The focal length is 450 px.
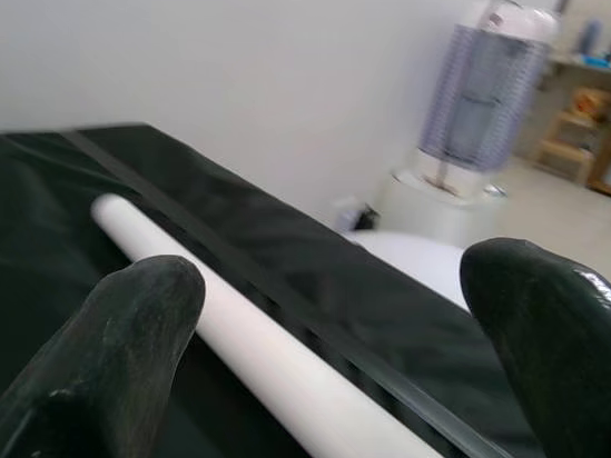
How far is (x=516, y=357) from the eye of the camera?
8.2cm

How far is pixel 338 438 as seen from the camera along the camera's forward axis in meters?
0.154

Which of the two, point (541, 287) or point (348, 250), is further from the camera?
point (348, 250)

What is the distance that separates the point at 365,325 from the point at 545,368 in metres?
0.173

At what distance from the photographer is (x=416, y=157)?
1.034m

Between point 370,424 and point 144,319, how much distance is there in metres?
0.109

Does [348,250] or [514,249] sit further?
[348,250]

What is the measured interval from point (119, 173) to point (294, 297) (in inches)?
8.34

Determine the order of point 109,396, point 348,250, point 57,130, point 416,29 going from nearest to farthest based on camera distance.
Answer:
1. point 109,396
2. point 348,250
3. point 57,130
4. point 416,29

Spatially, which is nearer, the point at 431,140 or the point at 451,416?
the point at 451,416

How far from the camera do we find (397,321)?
253 mm

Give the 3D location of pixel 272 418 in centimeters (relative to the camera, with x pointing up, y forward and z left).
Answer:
(-7.5, 17.8, 1.3)

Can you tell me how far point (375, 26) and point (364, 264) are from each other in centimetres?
62.4

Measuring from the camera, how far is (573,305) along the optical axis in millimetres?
70

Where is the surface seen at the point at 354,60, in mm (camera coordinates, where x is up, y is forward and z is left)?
(298, 789, -86)

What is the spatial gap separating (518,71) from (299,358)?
2.961 feet

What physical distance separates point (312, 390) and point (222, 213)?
0.198 metres

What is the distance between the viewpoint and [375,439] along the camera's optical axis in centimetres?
15.1

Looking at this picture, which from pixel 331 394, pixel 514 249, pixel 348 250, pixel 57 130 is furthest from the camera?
pixel 57 130

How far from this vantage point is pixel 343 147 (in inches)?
32.42

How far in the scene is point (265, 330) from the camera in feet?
0.620

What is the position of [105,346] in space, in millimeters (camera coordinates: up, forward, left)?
(-16, 62, 28)

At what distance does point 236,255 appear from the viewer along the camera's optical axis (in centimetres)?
28.7
